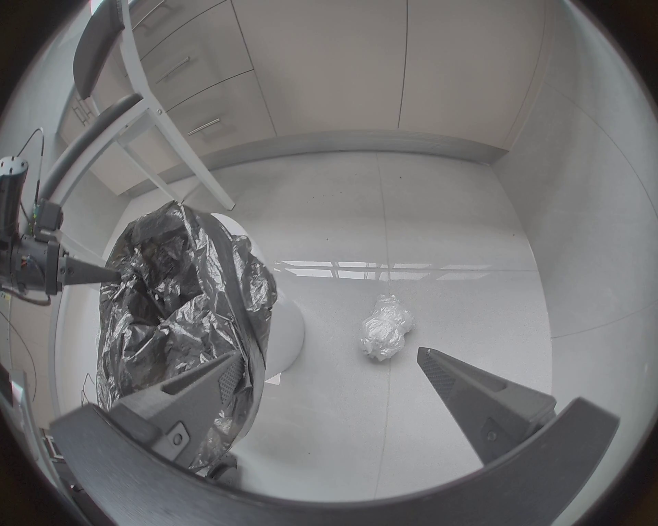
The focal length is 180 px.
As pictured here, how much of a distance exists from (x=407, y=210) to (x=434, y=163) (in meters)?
0.27

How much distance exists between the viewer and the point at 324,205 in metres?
0.48

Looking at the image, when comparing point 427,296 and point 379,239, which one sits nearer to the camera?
point 427,296

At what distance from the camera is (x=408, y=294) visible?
353mm

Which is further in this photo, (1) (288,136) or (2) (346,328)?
(1) (288,136)

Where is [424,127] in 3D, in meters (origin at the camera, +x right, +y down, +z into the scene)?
(0.286, -0.403, 0.407)

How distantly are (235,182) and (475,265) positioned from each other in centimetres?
81.2

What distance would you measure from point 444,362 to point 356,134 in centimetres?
65.0

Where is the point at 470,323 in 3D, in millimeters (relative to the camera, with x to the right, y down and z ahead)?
(303, 130, 307)

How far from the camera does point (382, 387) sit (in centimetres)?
28.4

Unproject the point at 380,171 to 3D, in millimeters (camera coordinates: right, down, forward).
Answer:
(165, -291, 516)

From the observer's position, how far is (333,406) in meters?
0.28

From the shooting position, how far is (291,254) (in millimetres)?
427

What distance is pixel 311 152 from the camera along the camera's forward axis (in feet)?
1.97

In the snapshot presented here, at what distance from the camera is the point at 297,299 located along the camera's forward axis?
1.244 ft

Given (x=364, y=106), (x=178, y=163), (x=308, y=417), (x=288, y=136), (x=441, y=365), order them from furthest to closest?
(x=178, y=163) → (x=288, y=136) → (x=364, y=106) → (x=308, y=417) → (x=441, y=365)

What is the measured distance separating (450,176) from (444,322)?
1.544ft

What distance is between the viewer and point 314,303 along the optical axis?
371 millimetres

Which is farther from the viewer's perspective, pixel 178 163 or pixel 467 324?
pixel 178 163

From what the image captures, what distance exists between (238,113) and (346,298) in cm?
62.1

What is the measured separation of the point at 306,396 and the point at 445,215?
1.795ft

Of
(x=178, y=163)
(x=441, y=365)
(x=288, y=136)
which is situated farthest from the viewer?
(x=178, y=163)

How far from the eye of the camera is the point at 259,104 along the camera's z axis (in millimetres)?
386
